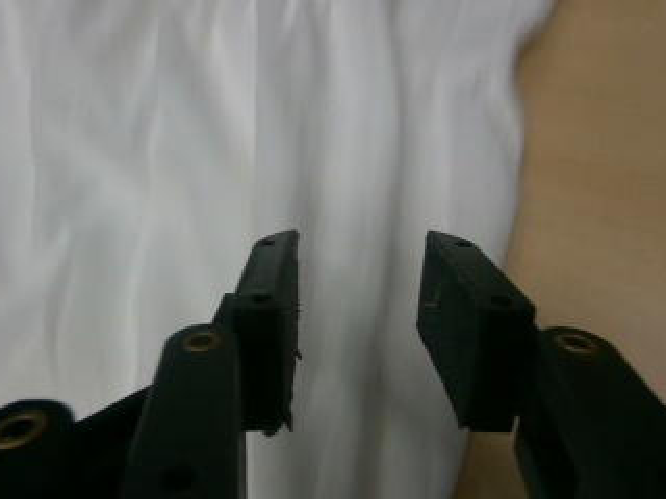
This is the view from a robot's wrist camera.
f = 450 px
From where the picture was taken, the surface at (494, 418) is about 3.1 in away.
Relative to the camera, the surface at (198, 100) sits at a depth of 9.0 in.
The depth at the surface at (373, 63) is 8.6 in.
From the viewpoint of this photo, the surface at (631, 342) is 5.7 in away.
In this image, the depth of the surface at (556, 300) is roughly 6.2 in.
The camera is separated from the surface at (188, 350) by 2.5 in.
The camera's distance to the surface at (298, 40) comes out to 9.2 in.
